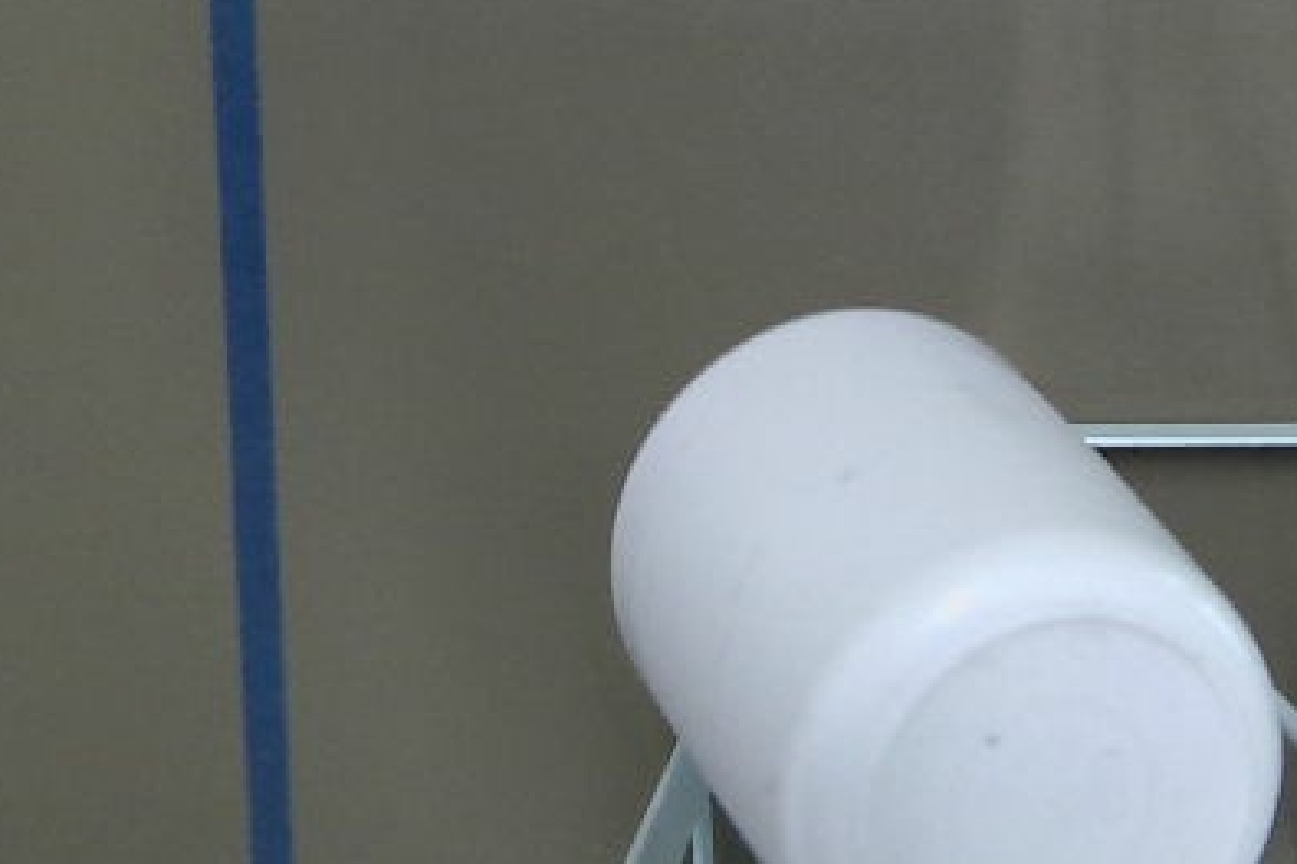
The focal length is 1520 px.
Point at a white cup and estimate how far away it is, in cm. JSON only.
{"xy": [950, 675], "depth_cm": 15.7}
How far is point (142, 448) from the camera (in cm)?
32.8
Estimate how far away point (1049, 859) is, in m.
0.16
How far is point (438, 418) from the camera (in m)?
0.32
